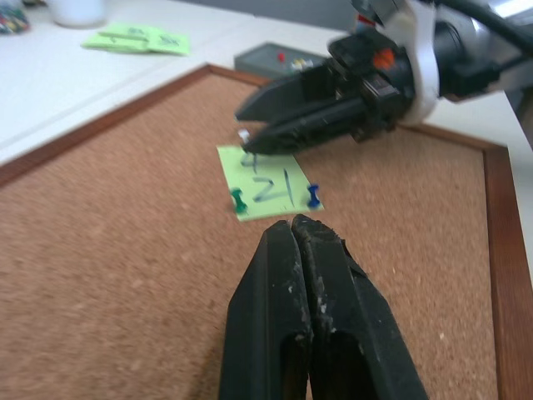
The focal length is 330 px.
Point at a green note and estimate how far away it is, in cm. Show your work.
Position in the image: (272, 182)
Endpoints: (227, 184), (302, 173)
Span in the image = sqrt((302 - 227)^2 + (184 - 173)^2) = 76 px
True span ≈ 5.1 cm
Distance = focal length * true span / span in the image = 330 * 5.1 / 76 = 22.1 cm
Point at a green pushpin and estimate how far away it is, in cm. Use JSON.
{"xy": [241, 206], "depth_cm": 18.3}
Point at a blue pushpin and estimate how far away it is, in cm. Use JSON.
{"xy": [313, 203], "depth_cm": 19.1}
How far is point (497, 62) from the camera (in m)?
0.19
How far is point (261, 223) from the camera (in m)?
0.18
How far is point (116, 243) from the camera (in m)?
0.16
